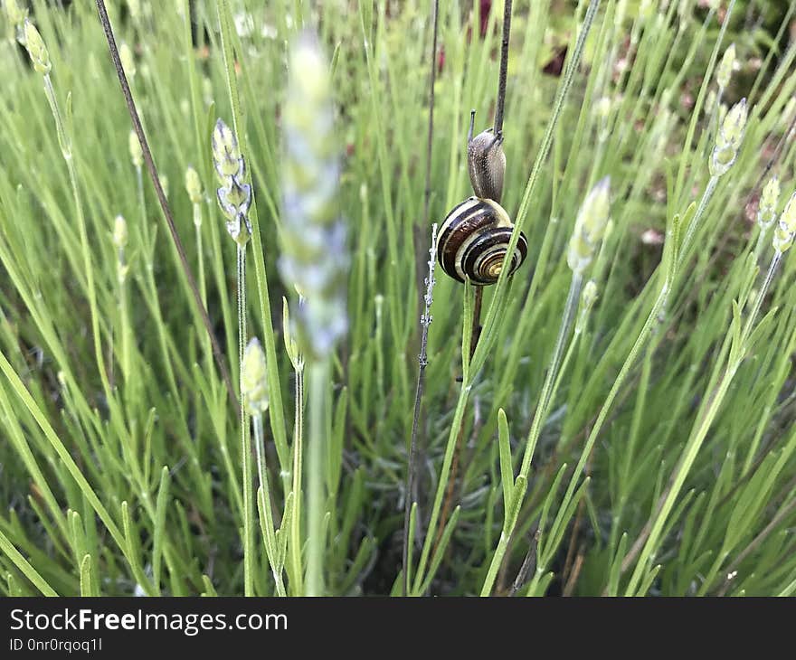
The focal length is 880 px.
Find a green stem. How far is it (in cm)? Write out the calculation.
Location: (244, 435)
Edges: (239, 245), (250, 595)
Apparent span = sqrt((250 - 239)^2 + (595 - 245)^2) = 350 px
Physical span: about 7.9 cm
Distance = focal length * physical span / apparent span = 880 * 7.9 / 350 = 19.9 cm
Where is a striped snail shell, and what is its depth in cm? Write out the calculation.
Location: (478, 242)
Edges: (477, 197), (478, 285)
Apparent span = sqrt((478 - 477)^2 + (285 - 197)^2) = 88 px
Physical span: about 2.0 cm
Distance = focal length * physical span / apparent span = 880 * 2.0 / 88 = 20.0 cm
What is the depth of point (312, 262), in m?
0.110
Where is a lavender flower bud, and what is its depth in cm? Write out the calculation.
Location: (314, 201)
Edges: (306, 33), (319, 355)
Apparent span = sqrt((319 - 306)^2 + (355 - 33)^2) = 322 px
Physical span: about 3.9 cm
Distance = focal length * physical span / apparent span = 880 * 3.9 / 322 = 10.7 cm
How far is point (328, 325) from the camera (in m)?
0.118
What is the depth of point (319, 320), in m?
0.117
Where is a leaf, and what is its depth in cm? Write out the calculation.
Location: (505, 458)
Edges: (501, 408), (507, 510)
Apparent span = sqrt((507 - 501)^2 + (510 - 408)^2) = 102 px
Physical span: about 2.3 cm
Distance = focal length * physical span / apparent span = 880 * 2.3 / 102 = 19.8 cm
